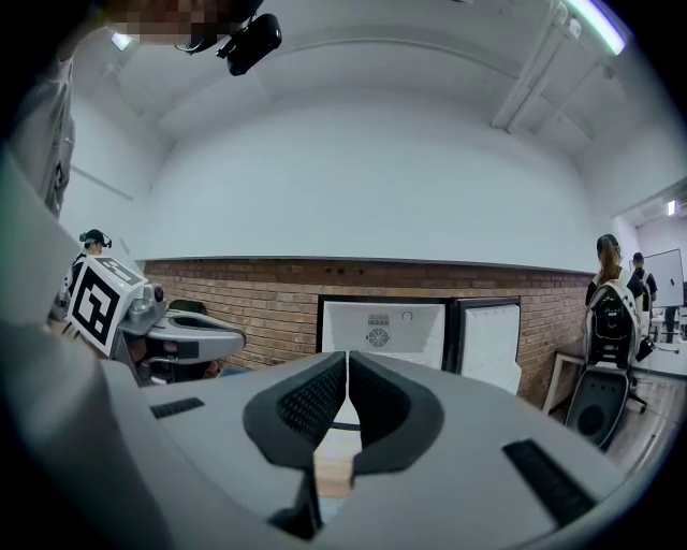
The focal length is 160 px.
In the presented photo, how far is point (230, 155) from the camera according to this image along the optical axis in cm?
102.5

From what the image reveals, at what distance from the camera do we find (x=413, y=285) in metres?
0.889

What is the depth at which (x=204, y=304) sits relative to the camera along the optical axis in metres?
1.010

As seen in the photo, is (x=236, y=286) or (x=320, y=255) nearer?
(x=320, y=255)

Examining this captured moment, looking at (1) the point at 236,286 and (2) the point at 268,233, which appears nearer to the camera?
(2) the point at 268,233

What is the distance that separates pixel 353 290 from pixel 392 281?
0.741 feet

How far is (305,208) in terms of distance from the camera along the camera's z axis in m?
0.867

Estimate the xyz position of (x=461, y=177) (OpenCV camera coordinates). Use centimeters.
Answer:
(73.2, -60.4, 81.7)

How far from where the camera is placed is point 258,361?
0.907 metres

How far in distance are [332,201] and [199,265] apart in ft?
3.898

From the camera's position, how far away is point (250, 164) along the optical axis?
38.33 inches

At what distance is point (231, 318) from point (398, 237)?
1.184m

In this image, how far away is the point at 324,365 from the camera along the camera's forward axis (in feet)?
0.276

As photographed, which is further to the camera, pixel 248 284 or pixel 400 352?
pixel 248 284

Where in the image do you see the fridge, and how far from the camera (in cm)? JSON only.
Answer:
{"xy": [386, 328], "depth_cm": 65.8}

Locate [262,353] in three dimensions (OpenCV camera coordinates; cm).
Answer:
(-53.2, 51.9, 91.3)

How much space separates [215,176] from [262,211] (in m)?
0.705

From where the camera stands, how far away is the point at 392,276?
908 mm
